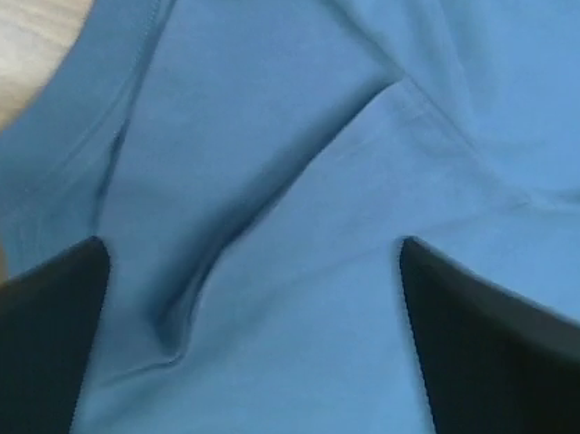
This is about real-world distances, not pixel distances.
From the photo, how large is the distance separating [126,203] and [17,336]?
0.450 feet

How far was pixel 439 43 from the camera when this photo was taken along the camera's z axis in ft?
0.978

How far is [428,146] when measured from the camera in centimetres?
30.8

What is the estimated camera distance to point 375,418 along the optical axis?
0.320m

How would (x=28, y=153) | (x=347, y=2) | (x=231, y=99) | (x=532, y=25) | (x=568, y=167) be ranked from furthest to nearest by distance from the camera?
(x=568, y=167) > (x=532, y=25) > (x=347, y=2) > (x=231, y=99) > (x=28, y=153)

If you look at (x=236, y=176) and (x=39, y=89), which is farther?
(x=236, y=176)

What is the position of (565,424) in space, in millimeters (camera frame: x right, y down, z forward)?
(33, 25, 68)

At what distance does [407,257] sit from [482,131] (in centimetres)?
21.2

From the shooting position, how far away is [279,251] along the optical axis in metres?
0.269

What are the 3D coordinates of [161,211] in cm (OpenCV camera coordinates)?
(-5.6, -0.3, 23.7)

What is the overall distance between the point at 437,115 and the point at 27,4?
0.709 feet

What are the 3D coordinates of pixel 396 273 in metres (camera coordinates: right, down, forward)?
(0.060, 0.032, 0.310)

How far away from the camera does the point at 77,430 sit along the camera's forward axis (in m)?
0.236

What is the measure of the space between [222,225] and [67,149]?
76mm

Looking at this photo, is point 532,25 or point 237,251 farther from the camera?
point 532,25

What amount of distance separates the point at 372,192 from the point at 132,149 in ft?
0.430

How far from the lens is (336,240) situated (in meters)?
0.287

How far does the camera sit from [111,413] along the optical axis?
0.243 m

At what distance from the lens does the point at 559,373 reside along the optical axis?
0.223ft

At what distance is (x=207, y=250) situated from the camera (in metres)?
0.250

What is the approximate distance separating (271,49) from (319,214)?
8.6cm

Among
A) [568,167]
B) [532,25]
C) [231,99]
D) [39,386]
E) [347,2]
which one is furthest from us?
[568,167]

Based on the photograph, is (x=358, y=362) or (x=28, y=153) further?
(x=358, y=362)
